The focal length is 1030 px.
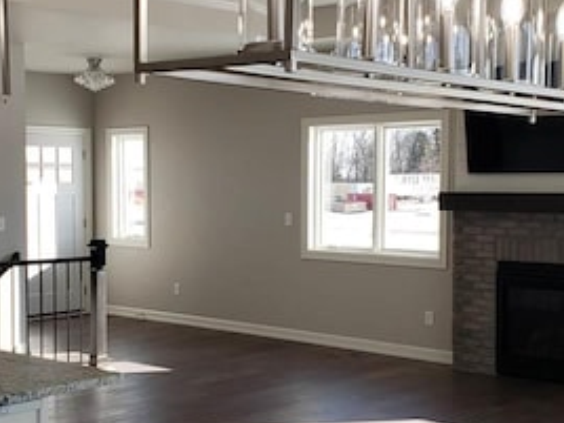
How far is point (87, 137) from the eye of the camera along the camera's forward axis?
11.8 meters

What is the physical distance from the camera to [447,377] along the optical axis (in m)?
7.95

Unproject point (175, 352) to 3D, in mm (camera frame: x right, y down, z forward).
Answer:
(-937, 1243, 8971)

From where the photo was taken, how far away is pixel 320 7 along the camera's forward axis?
7663mm

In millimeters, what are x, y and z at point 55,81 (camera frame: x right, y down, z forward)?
(-2533, -1457, 11448)

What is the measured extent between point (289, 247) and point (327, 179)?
2.45 feet

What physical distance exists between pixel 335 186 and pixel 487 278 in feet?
6.50

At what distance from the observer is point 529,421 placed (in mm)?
6532

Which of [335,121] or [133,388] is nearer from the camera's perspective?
[133,388]

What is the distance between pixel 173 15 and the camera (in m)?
7.95

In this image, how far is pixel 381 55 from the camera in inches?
75.2

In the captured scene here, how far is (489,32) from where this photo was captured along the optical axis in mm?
2182

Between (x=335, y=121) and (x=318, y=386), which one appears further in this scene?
(x=335, y=121)

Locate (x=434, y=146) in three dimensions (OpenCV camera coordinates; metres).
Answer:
(1.29, -0.55, 8.78)

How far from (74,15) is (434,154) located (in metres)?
3.24

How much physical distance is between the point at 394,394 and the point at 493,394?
708 millimetres

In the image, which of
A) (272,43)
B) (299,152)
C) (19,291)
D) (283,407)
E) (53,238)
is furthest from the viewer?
(53,238)

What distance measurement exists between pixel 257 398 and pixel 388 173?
9.08 feet

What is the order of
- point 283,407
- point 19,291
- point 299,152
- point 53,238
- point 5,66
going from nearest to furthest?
point 5,66, point 283,407, point 19,291, point 299,152, point 53,238

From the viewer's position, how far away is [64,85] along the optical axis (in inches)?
454

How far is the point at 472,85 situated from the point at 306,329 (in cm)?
782

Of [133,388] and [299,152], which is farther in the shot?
[299,152]

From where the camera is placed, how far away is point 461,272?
8232 millimetres
